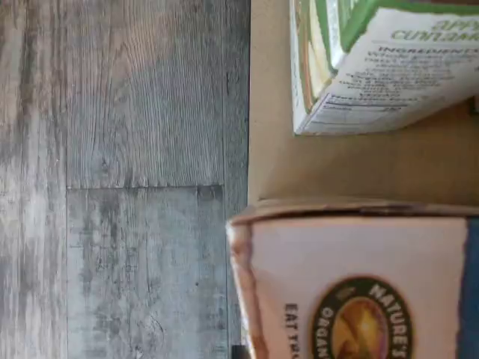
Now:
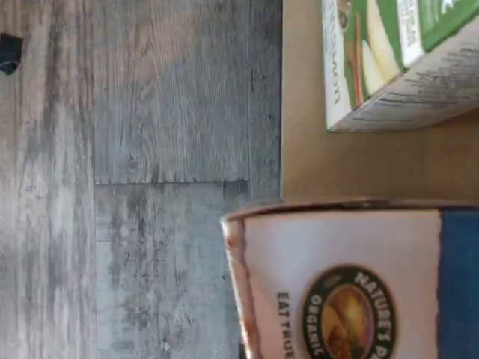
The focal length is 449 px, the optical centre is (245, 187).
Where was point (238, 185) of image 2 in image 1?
[212, 190]
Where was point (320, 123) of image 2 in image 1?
[289, 126]
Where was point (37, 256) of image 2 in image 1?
[9, 261]
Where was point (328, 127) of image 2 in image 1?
[295, 130]
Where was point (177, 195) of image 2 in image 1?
[150, 200]
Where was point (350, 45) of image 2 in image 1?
[302, 47]
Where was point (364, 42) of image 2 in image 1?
[309, 43]
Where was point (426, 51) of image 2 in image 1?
[346, 51]
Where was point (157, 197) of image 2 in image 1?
[130, 201]
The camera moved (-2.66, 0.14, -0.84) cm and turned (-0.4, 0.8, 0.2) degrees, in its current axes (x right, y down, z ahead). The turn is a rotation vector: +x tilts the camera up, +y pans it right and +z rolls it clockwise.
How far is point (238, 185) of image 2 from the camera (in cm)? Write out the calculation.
In image 1: (212, 190)
Lens distortion: small
Corrected for the turn = (212, 190) rotated by (0.4, -0.8, -0.2) degrees = (206, 187)
Disparity in x = 206 - 238 = -32 px
Pixels from centre = 206 - 245 = -39 px
Depth = (focal length * move right - pixels from centre * move ahead) / disparity = (449 * (-2.66) - (-39) * (-0.84)) / (-32) = (-1194.34 - 32.76) / (-32) = -1227.1 / (-32) = 38.3 cm
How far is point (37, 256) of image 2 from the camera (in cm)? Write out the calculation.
In image 1: (9, 261)
Lens distortion: small
Corrected for the turn = (9, 261) rotated by (0.4, -0.8, -0.2) degrees = (1, 259)
Disparity in x = 1 - 37 = -36 px
Pixels from centre = 1 - 245 = -244 px
Depth = (focal length * move right - pixels from centre * move ahead) / disparity = (449 * (-2.66) - (-244) * (-0.84)) / (-36) = (-1194.34 - 204.96) / (-36) = -1399.3 / (-36) = 38.9 cm
